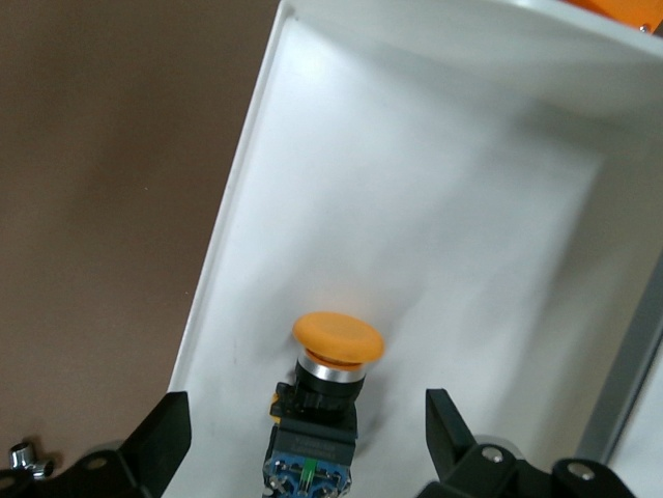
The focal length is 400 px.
1. Give the 3D distance separating the button at (323, 398) and the spot at (286, 190).
approximately 8.7 cm
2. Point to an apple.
not in view
3. Seen from the camera, which is farther off, the spot at (387, 394) or the spot at (420, 45)?
the spot at (387, 394)
